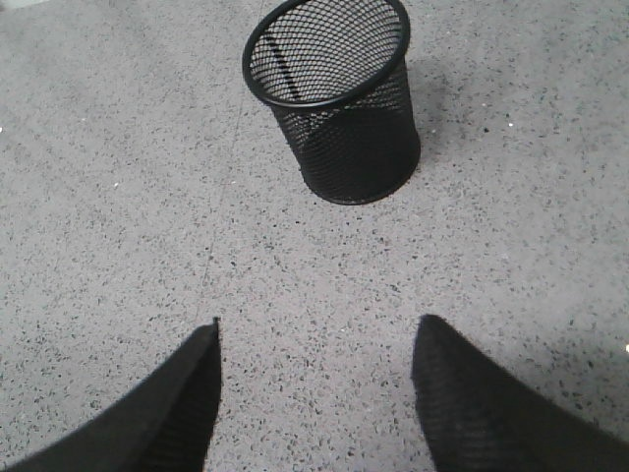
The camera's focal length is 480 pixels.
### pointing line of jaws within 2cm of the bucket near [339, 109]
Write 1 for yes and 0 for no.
0

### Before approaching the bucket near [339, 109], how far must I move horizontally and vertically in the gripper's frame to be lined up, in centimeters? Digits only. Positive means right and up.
1.2, 4.1

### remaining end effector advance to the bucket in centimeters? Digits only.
14.2

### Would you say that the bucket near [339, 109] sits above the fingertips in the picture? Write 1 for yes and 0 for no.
1

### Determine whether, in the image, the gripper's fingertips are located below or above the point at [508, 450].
above

